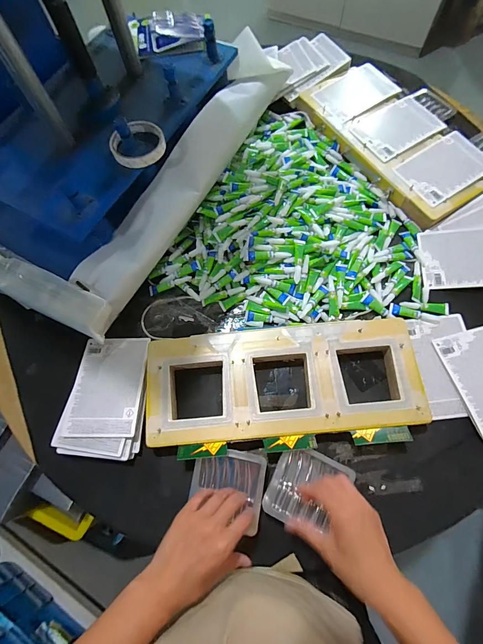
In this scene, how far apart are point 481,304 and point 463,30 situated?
7.692 ft

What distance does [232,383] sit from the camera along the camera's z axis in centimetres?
49.8

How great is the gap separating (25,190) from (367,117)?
676mm

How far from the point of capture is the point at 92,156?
0.521 m

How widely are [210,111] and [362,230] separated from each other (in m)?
0.358

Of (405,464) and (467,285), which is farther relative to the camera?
(467,285)

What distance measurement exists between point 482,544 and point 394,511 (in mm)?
1023

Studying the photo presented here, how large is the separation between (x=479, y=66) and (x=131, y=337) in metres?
2.602

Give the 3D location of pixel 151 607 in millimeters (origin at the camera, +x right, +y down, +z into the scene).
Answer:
(-92, 291, 323)

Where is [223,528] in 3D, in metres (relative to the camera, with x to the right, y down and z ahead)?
(-0.021, 0.240, 0.367)

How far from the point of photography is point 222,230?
58.8cm

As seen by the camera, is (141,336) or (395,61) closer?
(141,336)

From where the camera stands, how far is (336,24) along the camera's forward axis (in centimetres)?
195.7

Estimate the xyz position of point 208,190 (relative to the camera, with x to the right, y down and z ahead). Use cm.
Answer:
(-6.4, -25.4, 61.3)

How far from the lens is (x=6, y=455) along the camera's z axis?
0.634 meters

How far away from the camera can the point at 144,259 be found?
1.793ft

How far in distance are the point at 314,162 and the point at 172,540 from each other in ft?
2.327

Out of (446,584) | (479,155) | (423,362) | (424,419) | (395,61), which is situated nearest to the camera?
(424,419)

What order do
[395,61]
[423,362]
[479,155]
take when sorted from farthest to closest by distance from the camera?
[395,61]
[479,155]
[423,362]

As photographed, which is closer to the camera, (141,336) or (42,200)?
(42,200)

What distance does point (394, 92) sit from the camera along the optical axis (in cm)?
69.9

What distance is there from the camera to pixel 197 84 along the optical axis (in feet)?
1.898

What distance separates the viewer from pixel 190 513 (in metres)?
0.384
